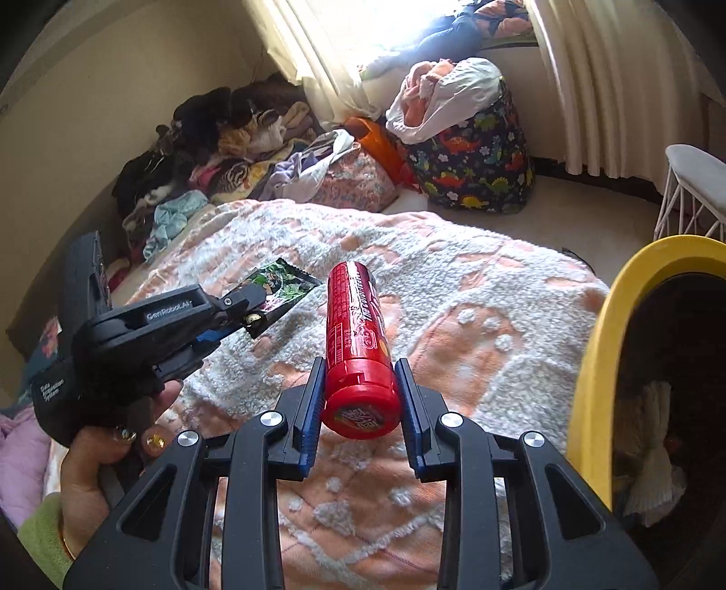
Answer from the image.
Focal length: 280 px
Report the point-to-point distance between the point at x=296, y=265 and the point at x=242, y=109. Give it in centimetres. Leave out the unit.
152.4
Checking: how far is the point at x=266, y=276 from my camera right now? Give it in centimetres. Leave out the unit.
25.6
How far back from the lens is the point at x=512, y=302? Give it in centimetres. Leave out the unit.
16.1
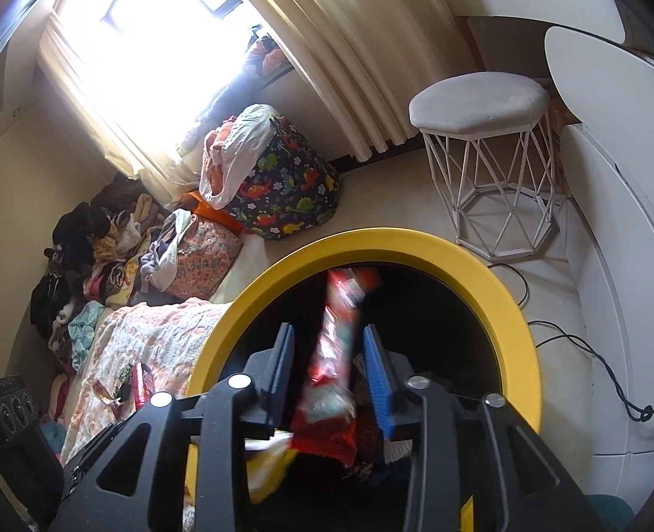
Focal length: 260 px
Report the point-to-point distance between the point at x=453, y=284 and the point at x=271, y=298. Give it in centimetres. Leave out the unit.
16.5
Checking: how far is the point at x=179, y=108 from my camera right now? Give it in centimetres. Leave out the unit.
143.9
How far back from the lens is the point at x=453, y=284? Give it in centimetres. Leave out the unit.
15.3
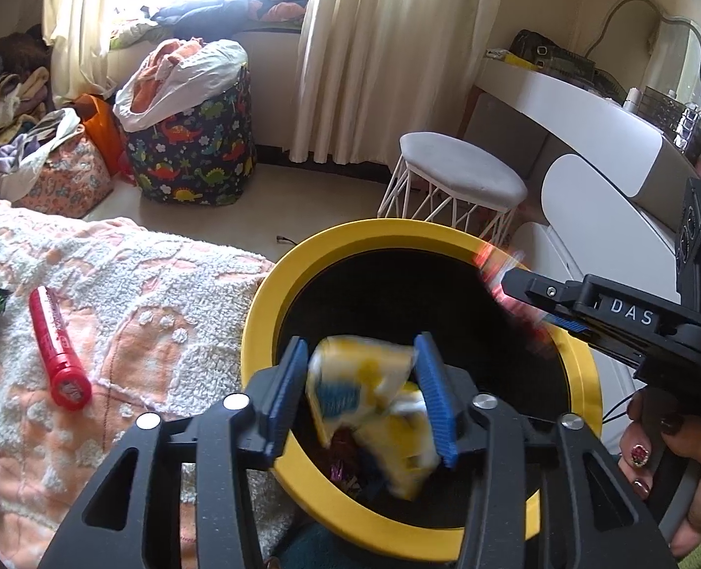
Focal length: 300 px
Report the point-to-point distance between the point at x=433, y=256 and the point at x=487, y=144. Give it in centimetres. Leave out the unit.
115.7
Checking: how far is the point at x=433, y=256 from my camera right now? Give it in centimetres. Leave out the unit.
28.2
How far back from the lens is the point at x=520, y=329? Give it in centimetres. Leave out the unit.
26.2
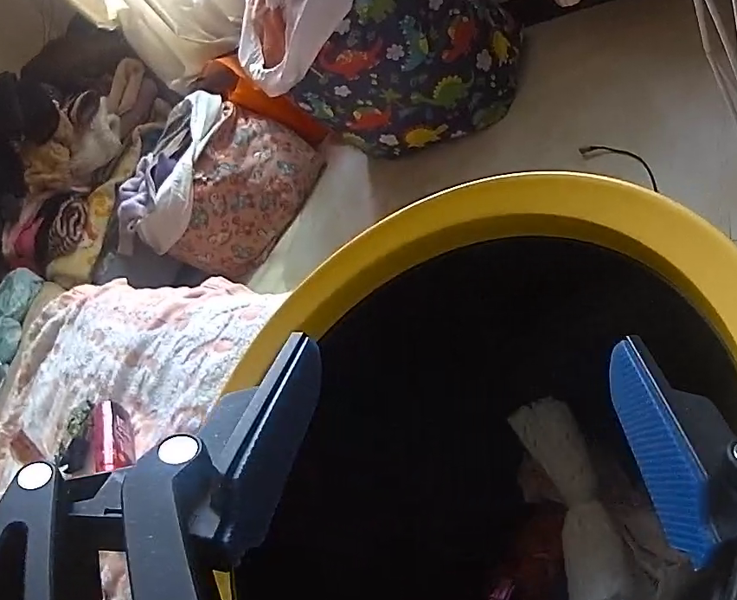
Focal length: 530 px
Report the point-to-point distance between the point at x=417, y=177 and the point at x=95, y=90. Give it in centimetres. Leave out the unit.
125.7
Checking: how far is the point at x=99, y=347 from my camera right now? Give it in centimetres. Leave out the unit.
52.4
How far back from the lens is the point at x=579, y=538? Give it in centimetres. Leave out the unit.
26.0
